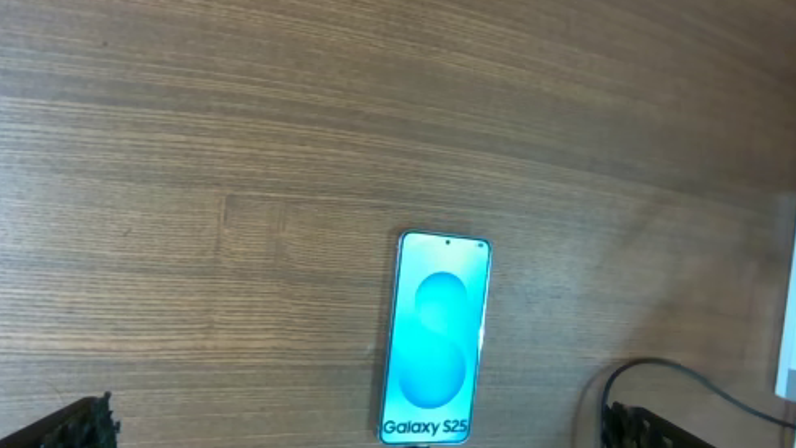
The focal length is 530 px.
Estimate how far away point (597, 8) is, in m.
0.411
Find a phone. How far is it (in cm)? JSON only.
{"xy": [443, 258], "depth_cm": 36.4}
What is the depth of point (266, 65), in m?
0.325
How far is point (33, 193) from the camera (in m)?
0.284
